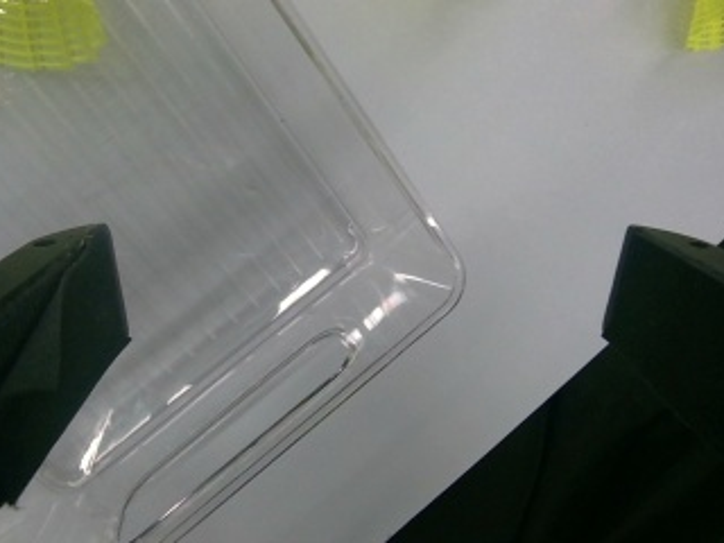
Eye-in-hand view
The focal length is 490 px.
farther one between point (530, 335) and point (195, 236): point (530, 335)
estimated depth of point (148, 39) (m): 0.163
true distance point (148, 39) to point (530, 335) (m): 0.201
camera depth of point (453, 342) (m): 0.223
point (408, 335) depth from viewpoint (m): 0.215
